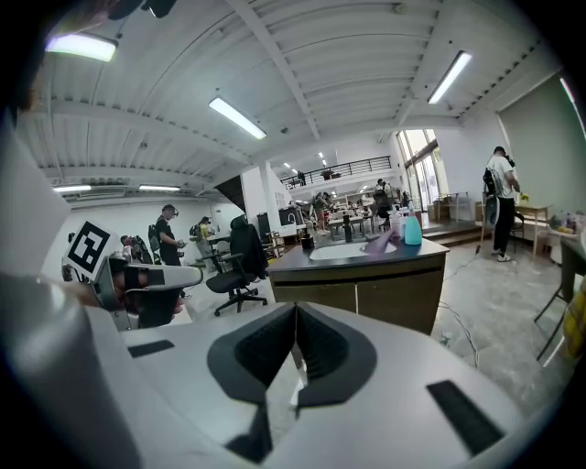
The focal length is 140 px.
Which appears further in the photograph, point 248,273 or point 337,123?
point 337,123

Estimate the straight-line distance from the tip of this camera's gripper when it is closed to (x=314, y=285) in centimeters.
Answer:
50.3

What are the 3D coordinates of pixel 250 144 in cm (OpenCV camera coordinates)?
(-103.5, -204.4, 271.8)

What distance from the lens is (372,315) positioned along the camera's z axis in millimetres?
517

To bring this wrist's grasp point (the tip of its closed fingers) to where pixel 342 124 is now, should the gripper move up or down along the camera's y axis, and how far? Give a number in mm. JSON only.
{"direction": "up", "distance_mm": 2449}

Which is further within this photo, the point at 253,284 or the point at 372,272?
the point at 253,284

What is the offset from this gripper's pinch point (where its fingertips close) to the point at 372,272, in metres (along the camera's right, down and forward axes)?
(0.300, 0.093, 0.379)

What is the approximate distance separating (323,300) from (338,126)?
3400 mm

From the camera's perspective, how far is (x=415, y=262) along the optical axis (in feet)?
1.40

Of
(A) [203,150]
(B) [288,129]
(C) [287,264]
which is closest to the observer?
(C) [287,264]

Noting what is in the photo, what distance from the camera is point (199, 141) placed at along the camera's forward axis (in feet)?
6.40

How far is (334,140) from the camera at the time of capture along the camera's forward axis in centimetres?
264.9

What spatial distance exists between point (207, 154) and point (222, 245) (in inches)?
87.53

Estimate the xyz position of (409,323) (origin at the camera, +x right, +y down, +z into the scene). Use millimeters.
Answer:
(523, 411, 463)

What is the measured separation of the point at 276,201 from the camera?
3527mm

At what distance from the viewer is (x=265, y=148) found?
307.9 cm

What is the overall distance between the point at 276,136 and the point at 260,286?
299.9 centimetres

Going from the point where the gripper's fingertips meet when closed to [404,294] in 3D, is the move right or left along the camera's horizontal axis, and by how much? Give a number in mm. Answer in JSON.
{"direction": "right", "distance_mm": 450}

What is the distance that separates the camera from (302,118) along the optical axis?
2106 millimetres

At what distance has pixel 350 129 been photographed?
2.47m

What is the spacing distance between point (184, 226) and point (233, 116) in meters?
4.12

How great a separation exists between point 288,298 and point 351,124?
11.439ft

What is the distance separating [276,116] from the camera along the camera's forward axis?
2.00m

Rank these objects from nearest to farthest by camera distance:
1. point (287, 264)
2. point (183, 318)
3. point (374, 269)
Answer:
point (374, 269) → point (287, 264) → point (183, 318)

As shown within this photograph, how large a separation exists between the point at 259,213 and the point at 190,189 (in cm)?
260.7

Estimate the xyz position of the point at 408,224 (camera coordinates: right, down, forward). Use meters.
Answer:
(0.525, -0.046, 0.541)

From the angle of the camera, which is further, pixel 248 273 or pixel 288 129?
pixel 288 129
